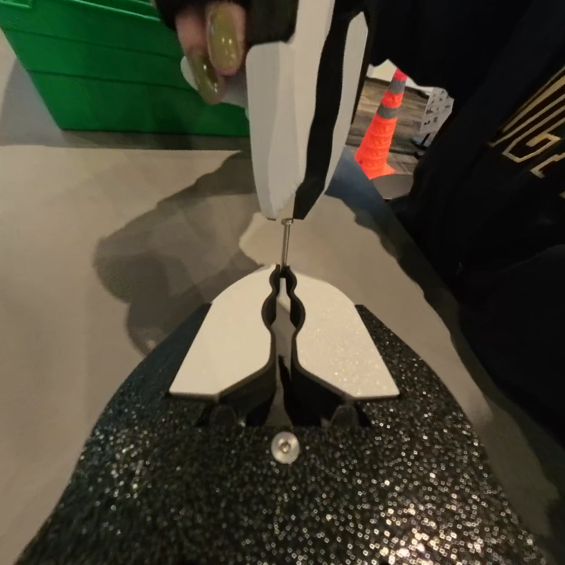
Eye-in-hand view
the grey table at x=76, y=214/the point at x=332, y=392 farther from lens: the grey table at x=76, y=214
the green bin at x=107, y=76 camera range: 0.229 metres
the point at x=81, y=204 distance from viewpoint: 0.202 metres
sensor-to-thin metal screw at x=285, y=244 distance: 0.135 metres
closer to camera (the orange cone at x=382, y=122 vs the point at x=511, y=455): the point at x=511, y=455
the point at x=213, y=31 z distance from camera: 0.075 metres
measured depth of the point at x=118, y=198: 0.216 metres
